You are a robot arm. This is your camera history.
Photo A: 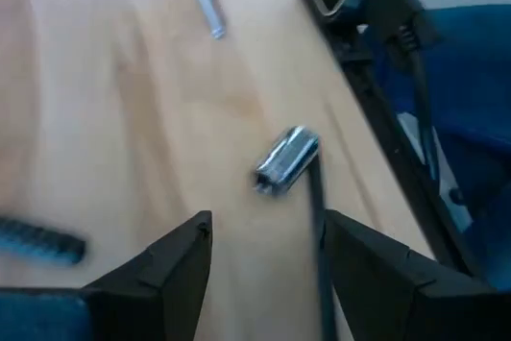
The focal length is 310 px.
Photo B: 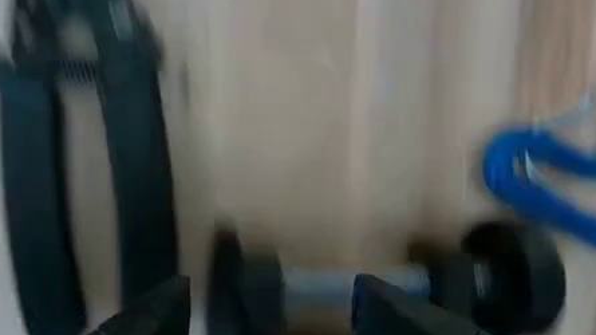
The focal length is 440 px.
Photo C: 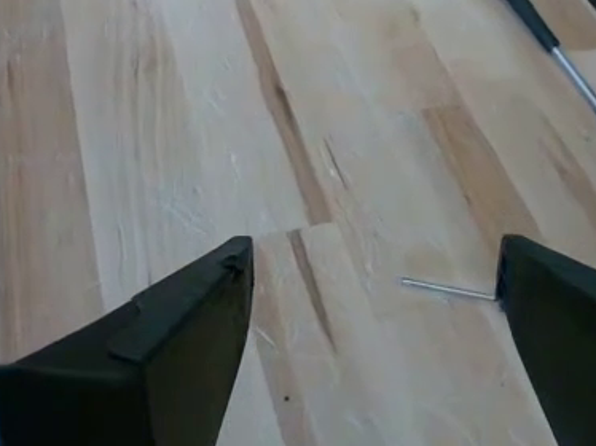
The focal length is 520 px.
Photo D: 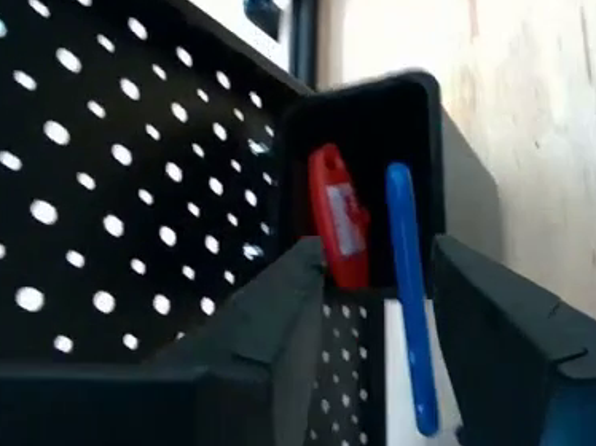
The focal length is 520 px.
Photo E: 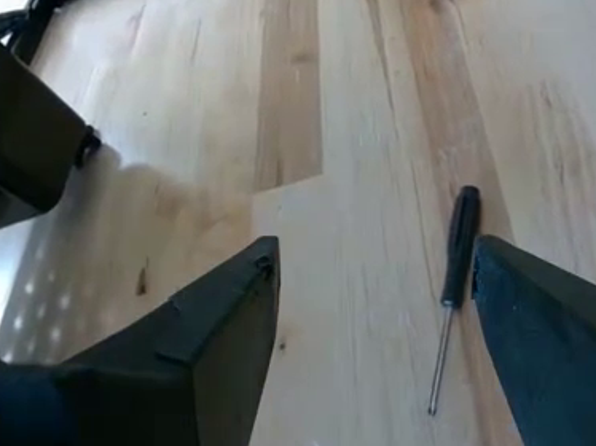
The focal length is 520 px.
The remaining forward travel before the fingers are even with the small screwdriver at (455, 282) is 89mm.
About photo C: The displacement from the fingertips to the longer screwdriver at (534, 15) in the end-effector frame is 107mm to the right, 38mm up and 222mm forward.
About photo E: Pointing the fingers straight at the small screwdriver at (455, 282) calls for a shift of 39mm to the right and 62mm down.
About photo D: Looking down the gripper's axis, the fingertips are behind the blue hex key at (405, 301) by 55mm.
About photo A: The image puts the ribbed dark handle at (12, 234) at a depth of 92mm.
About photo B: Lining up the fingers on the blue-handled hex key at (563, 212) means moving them 107mm to the right and 5mm up.
